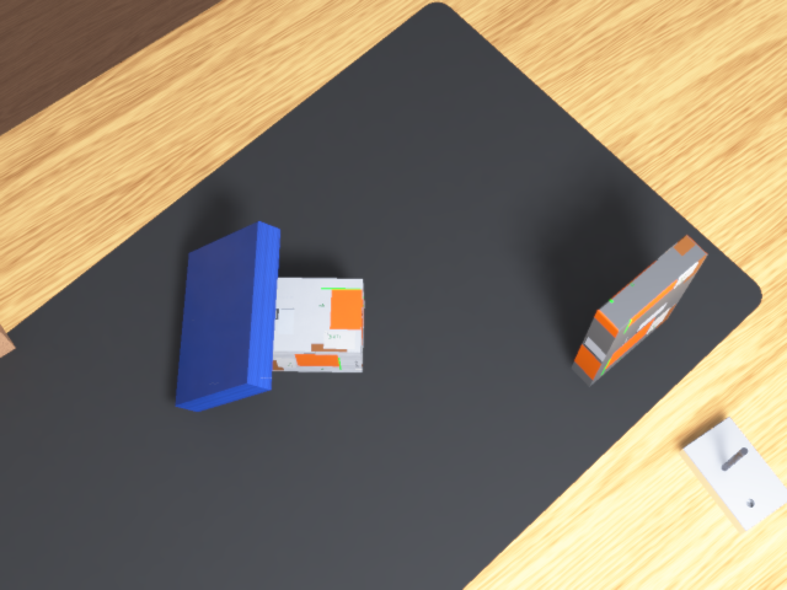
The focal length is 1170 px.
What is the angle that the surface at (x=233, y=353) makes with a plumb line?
45°
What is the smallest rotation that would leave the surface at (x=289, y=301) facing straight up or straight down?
0°
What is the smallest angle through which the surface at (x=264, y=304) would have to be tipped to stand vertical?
45°
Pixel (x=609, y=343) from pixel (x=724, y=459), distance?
0.135m
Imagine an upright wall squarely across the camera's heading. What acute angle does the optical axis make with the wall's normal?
69°
